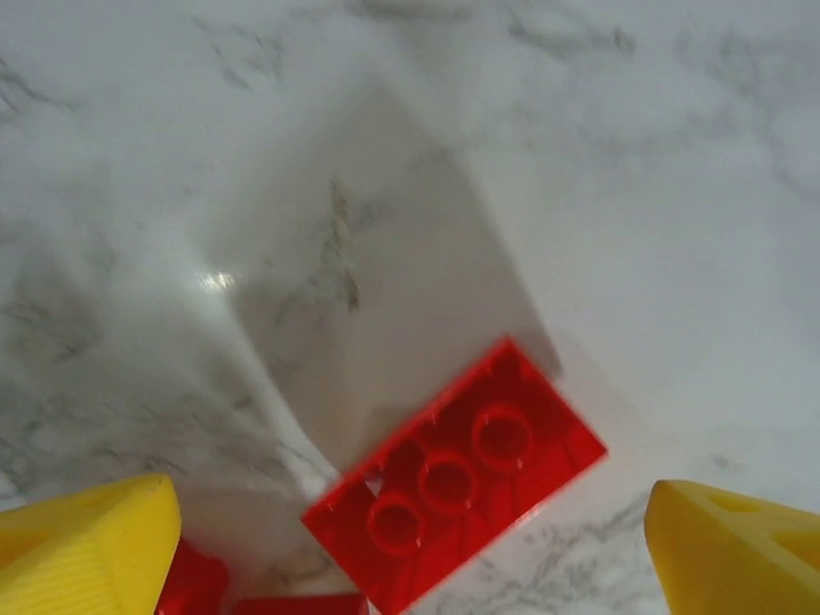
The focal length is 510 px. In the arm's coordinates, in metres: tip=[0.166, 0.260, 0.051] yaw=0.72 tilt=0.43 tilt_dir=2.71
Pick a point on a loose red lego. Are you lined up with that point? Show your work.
Loose red lego: pixel (454, 482)
Where the gripper would land: (429, 470)
Offset right in the image: about 0.006 m
Offset up in the image: about -0.002 m
Image right, in the arm's axes = (cos(yaw), sin(yaw)) = (cos(0.72), sin(0.72)) = (0.752, 0.659)
Image up, in the arm's axes = (-sin(yaw), cos(yaw)) = (-0.659, 0.752)
Move = offset right * image right + offset up * image up = 0.006 * (0.752, 0.659) + (-0.002) * (-0.659, 0.752) = (0.006, 0.002) m
Goal = tip + move = (0.166, 0.260) + (0.006, 0.002) = (0.172, 0.262) m
Distance to move = sqrt(0.006^2 + 0.002^2) = 0.006 m
Lined up (within 0.02 m)? 0.006 < 0.02, so yes
